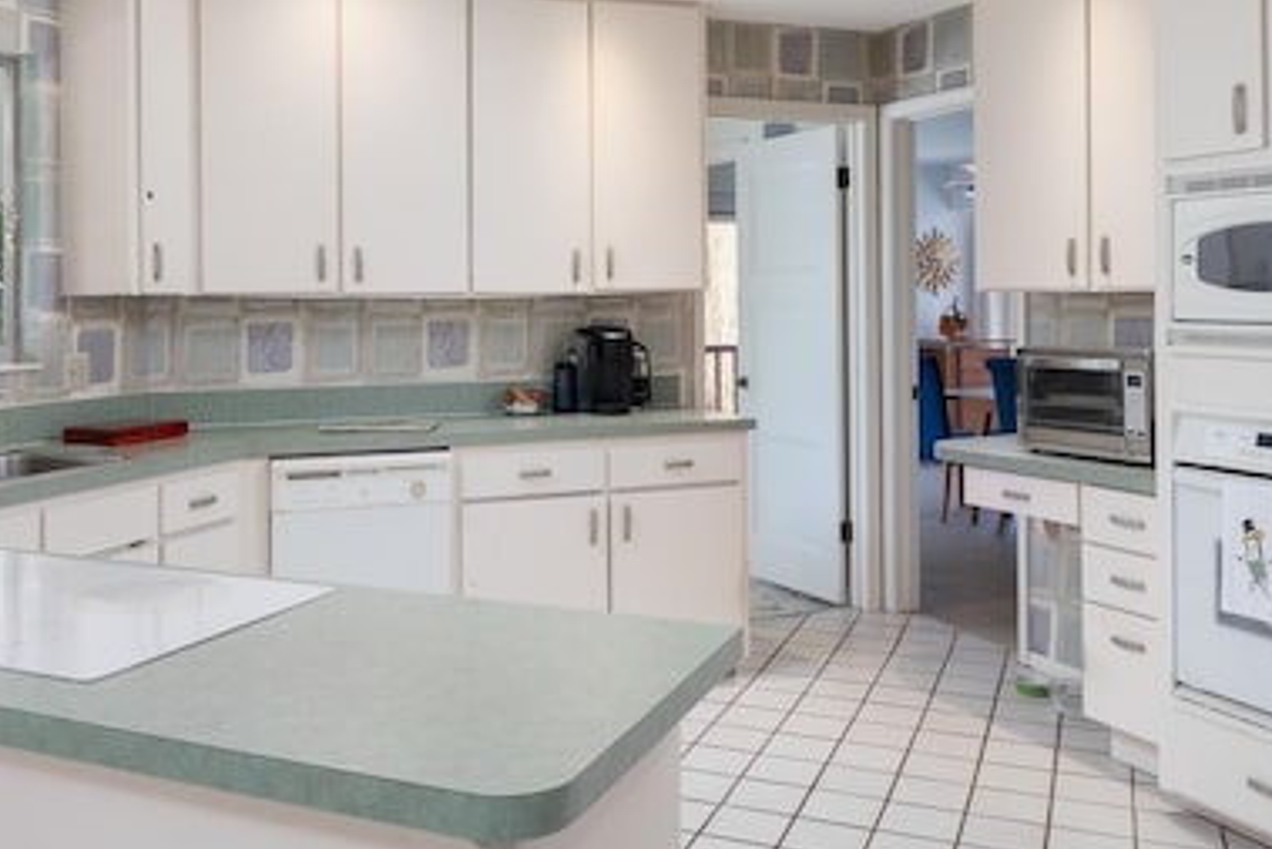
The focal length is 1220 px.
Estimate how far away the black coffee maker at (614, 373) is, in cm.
446.1
